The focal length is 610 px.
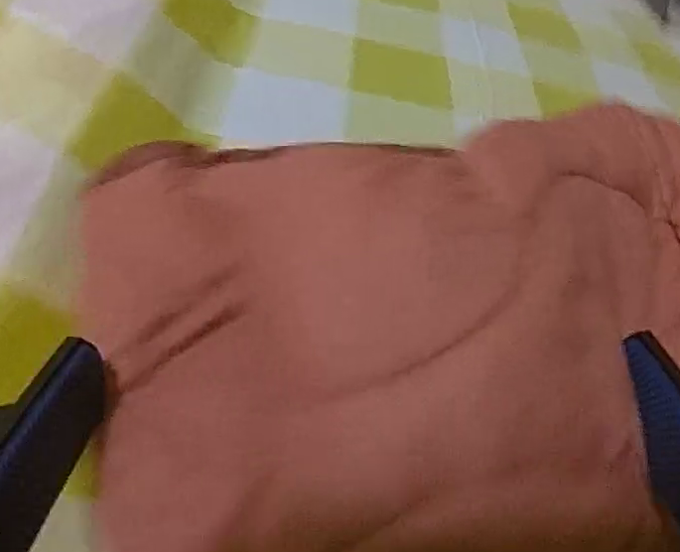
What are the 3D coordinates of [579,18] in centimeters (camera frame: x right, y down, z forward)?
(20.3, -21.2, 45.4)

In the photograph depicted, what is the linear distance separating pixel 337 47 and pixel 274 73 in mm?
51

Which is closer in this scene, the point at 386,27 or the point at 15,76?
the point at 15,76

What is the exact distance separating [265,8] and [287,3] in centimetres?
1.8

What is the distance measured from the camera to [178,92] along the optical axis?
0.918ft

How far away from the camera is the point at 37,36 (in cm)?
23.3

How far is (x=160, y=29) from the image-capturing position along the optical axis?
0.928 ft

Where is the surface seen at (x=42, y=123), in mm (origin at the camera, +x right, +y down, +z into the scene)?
(-119, -56, 216)

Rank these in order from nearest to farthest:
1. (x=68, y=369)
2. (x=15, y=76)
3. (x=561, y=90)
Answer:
(x=68, y=369)
(x=15, y=76)
(x=561, y=90)

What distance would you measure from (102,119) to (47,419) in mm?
178

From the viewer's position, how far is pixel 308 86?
0.32 metres

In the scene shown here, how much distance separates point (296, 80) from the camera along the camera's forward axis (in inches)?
12.48

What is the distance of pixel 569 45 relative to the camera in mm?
416

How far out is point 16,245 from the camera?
0.19 metres

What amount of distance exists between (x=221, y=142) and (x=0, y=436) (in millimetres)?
213

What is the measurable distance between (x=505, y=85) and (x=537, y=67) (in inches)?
1.82

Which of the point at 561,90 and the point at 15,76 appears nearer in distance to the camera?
the point at 15,76

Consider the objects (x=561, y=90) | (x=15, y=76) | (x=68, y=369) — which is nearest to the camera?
(x=68, y=369)

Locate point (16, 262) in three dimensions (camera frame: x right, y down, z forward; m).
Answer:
(-0.111, -0.001, 0.190)

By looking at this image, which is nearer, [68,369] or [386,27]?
[68,369]

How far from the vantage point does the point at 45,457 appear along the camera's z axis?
91 millimetres

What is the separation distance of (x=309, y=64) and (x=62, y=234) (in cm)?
18.2

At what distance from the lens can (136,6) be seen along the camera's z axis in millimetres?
277
